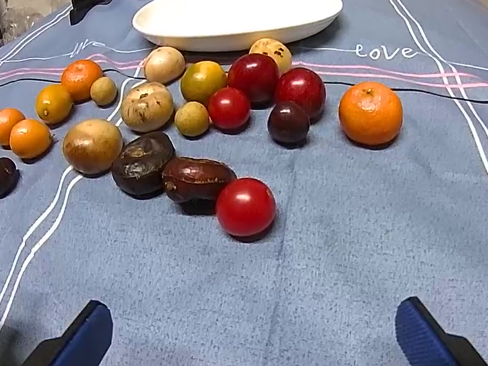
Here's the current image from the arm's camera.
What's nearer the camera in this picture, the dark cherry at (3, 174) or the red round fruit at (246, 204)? red round fruit
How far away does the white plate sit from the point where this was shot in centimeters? 40.4
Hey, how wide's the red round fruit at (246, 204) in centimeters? 3.1
